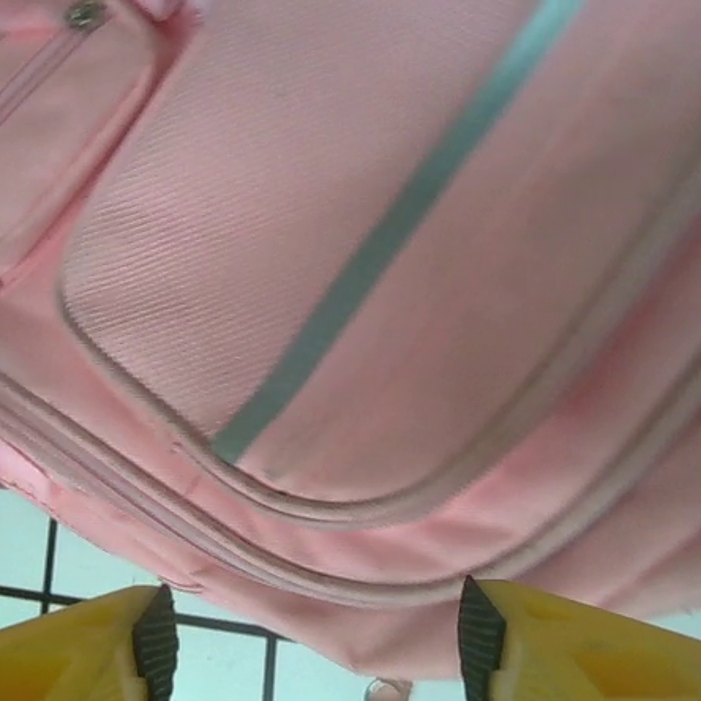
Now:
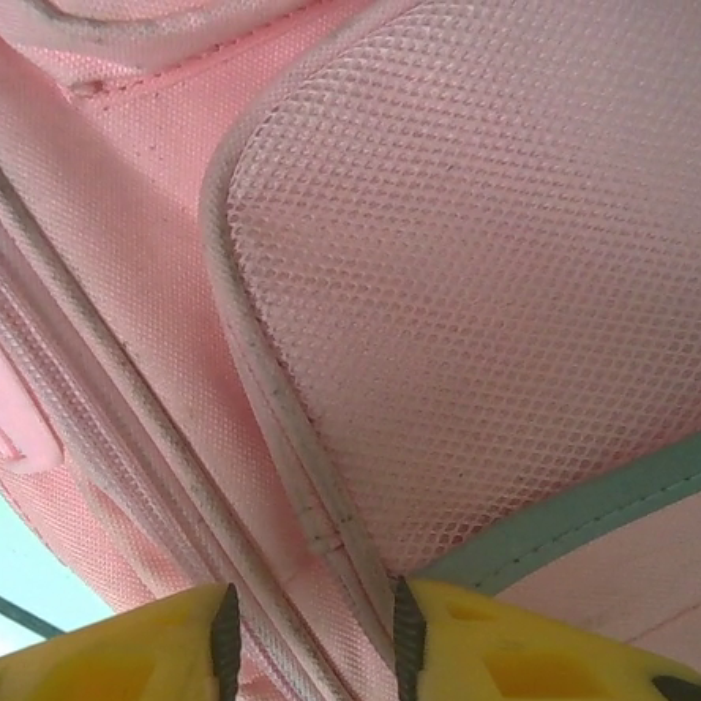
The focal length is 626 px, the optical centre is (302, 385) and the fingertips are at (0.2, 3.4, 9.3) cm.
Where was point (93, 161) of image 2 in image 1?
[12, 321]
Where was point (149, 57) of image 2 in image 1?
[11, 256]
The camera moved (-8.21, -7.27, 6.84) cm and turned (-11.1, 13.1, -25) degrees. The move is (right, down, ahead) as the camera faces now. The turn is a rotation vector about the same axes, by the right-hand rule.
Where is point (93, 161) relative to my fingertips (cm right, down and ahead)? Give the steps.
Same point in image 1: (12, 321)
Lens distortion: small
Without the rotation = (12, 321) rotated by (11.1, -13.1, 25) degrees = (-110, -1)
Disparity in x = -110 − 93 = -203 px
Pixels from centre = -110 − 302 = -412 px
Depth = (focal length × move right − pixels from centre × move ahead) / disparity = (626 × (-8.21) − (-412) × 6.84) / (-203) = (-5139.46 − (-2818.08)) / (-203) = -2321.38 / (-203) = 11.4 cm
Right of the camera = (x − centre x) × depth / focal length = (93 − 302) × 11.4 / 626 = -3.8 cm
Down from the camera = (y − centre y) × depth / focal length = (161 − 385) × 11.4 / 626 = -4.1 cm
Offset = (right, down, depth) − fingertips = (-3.8, -4.1, 11.4) − (0.2, 3.4, 9.3) = (-4.0, -7.5, 2.1) cm
Would closing now pinch that exact spot? no
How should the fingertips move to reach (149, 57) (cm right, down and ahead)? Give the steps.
Same point in image 1: (11, 256)
Lens distortion: small
Without the rotation = (11, 256) rotated by (11.1, -13.1, 25) degrees = (-83, -80)
Disparity in x = -83 − 149 = -232 px
Pixels from centre = -83 − 302 = -385 px
Depth = (focal length × move right − pixels from centre × move ahead) / disparity = (626 × (-8.21) − (-385) × 6.84) / (-232) = (-5139.46 − (-2633.4)) / (-232) = -2506.06 / (-232) = 10.8 cm
Right of the camera = (x − centre x) × depth / focal length = (149 − 302) × 10.8 / 626 = -2.6 cm
Down from the camera = (y − centre y) × depth / focal length = (57 − 385) × 10.8 / 626 = -5.7 cm
Offset = (right, down, depth) − fingertips = (-2.6, -5.7, 10.8) − (0.2, 3.4, 9.3) = (-2.8, -9.1, 1.5) cm
Would closing now pinch that exact spot? no
